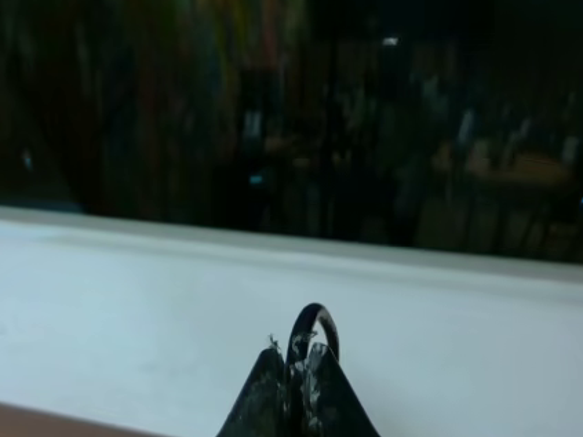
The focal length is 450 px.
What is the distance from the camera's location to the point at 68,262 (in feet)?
2.190

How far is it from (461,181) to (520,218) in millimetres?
90

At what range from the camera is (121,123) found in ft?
2.084

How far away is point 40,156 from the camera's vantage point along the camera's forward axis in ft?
2.230

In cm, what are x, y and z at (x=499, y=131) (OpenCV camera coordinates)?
(25.2, -10.5, 54.4)

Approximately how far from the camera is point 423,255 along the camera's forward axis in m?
0.589

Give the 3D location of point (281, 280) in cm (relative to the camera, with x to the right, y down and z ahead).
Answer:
(-1.3, 8.4, 60.4)

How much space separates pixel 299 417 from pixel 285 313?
56.4cm

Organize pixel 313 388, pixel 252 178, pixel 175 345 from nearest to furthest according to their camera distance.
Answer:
pixel 313 388 → pixel 252 178 → pixel 175 345

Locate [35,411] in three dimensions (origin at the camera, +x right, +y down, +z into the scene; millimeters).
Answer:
(-468, 352, 798)

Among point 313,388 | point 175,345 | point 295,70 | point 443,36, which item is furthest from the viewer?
point 175,345

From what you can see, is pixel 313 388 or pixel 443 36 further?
pixel 443 36

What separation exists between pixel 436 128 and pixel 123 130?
427 mm

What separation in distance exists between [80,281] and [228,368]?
261 mm

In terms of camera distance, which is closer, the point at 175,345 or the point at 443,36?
the point at 443,36

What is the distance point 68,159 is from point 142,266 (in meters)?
0.203

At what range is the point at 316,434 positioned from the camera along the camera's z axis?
63 millimetres

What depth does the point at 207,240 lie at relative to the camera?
62.8cm

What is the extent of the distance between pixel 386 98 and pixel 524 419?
18.63 inches

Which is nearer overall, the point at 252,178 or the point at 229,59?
the point at 229,59

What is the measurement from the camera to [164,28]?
1.892ft

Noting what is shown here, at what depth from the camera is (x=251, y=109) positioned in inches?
23.33

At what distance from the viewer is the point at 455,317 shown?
1.884 ft
